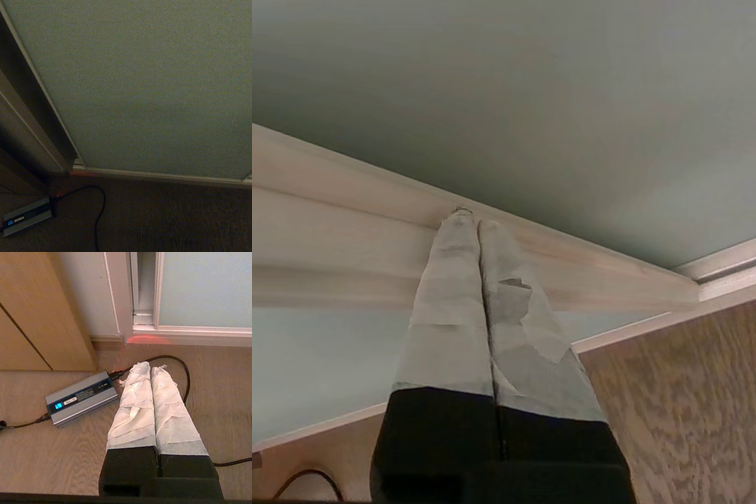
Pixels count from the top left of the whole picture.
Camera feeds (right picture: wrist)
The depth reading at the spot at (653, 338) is 646mm.
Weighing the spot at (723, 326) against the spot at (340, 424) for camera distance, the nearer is the spot at (723, 326).
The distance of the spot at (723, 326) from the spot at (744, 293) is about 72mm.
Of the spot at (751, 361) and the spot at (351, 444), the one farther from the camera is the spot at (351, 444).
